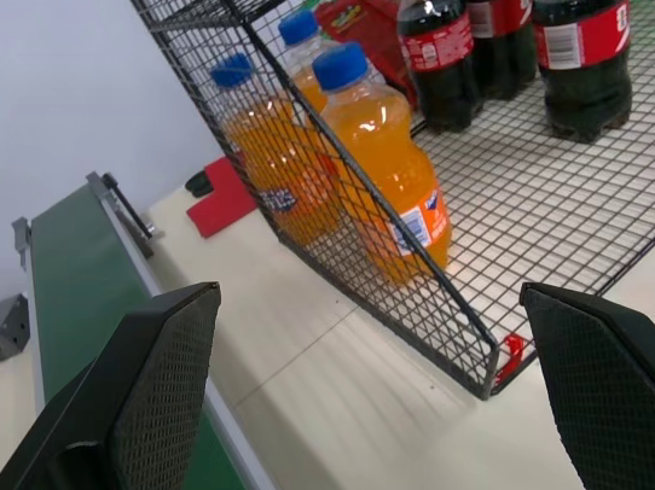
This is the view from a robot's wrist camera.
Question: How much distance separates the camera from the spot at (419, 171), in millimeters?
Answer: 290mm.

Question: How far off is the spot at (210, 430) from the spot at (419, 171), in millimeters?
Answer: 187mm.

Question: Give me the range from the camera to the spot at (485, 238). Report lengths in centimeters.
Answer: 33.2cm.

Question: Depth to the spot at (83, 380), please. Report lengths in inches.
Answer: 2.5in.

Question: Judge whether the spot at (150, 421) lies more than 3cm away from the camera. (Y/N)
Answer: Y.

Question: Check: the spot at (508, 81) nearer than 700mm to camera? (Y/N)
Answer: Y.

